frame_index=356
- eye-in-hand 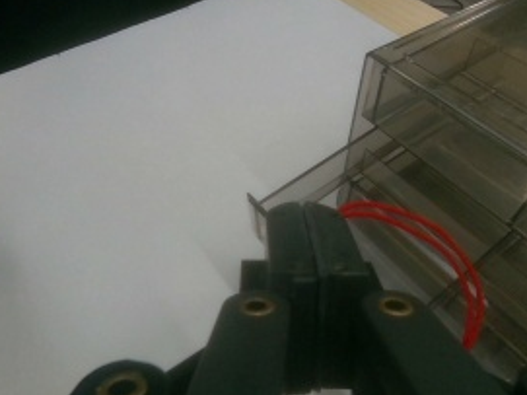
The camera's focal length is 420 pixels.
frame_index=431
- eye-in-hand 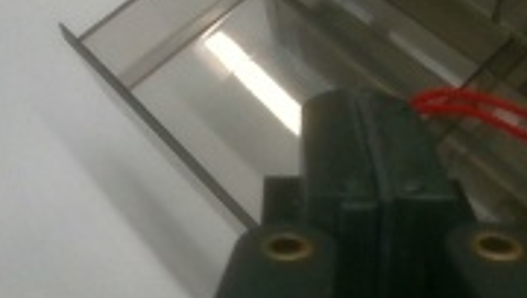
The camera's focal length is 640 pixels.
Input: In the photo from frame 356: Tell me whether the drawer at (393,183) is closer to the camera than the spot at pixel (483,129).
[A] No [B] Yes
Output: A
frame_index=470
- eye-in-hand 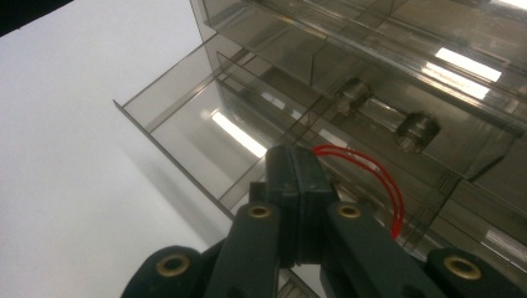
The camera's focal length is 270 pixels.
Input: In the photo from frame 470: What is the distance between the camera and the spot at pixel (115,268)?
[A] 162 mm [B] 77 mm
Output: A
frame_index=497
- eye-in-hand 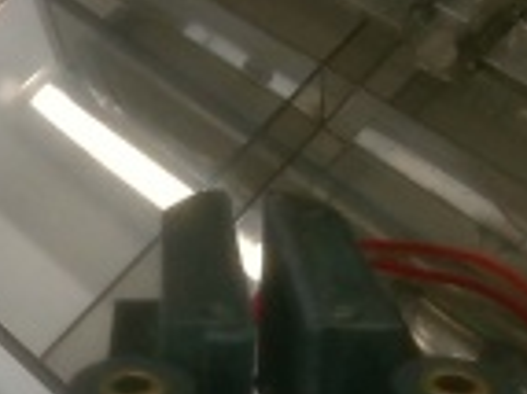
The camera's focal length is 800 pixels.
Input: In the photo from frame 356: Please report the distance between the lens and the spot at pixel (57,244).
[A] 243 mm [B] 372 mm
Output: A
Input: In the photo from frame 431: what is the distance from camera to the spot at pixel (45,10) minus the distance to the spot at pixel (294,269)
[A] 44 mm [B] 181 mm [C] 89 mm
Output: B
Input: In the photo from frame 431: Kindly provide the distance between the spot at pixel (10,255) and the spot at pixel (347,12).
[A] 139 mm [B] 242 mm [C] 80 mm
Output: A
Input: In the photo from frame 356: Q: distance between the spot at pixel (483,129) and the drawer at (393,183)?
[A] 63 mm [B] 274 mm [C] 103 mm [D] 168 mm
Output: A
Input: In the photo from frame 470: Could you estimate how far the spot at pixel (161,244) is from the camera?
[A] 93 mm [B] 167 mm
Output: B
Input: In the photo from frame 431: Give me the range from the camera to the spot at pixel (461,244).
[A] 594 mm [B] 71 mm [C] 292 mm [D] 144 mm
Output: B
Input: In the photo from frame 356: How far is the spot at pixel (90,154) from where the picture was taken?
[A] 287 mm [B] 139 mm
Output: A
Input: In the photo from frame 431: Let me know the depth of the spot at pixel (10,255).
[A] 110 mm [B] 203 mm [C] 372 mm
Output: B
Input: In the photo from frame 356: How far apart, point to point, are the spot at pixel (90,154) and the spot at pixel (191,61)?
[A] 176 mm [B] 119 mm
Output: B
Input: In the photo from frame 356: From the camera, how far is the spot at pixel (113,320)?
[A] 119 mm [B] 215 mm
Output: B
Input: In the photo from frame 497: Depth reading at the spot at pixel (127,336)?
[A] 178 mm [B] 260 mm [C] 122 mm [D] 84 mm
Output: D
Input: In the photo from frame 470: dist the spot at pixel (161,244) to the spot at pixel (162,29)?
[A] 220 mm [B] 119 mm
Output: A
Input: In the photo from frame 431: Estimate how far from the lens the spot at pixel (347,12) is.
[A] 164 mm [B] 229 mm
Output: B
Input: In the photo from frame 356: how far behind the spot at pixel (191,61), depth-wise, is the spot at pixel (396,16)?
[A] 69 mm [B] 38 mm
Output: A
